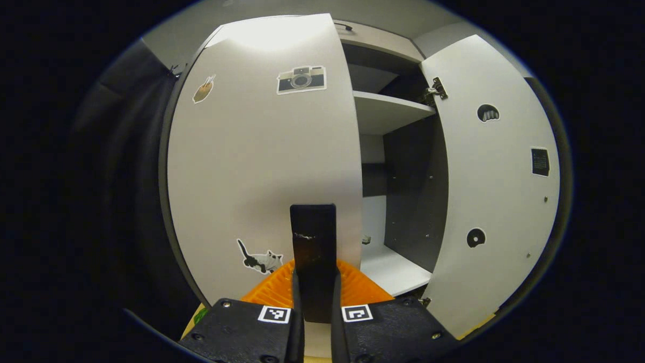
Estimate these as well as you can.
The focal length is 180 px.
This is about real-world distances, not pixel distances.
Going straight from point (287, 170) to point (424, 157) covers 353 mm.
Point (330, 230) is at a depth of 108 mm.
The distance from point (330, 230) to the dark handle @ (313, 242) is 16 mm.
Measured in 3D, the distance from point (306, 288) to point (216, 288) is 168 mm.
The depth at point (216, 288) is 164 mm.
